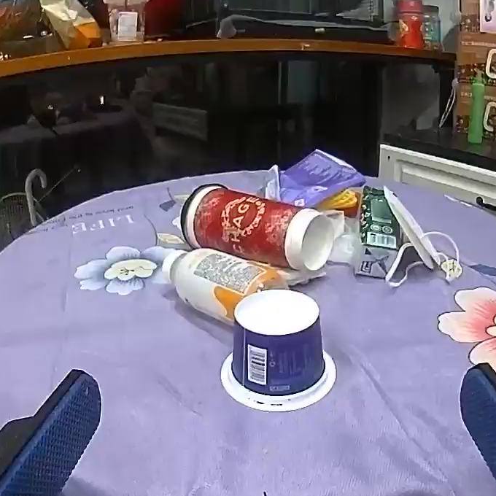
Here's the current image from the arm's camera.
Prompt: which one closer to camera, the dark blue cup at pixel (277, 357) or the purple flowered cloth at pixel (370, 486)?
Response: the purple flowered cloth

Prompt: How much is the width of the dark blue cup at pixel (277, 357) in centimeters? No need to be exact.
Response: 6 cm

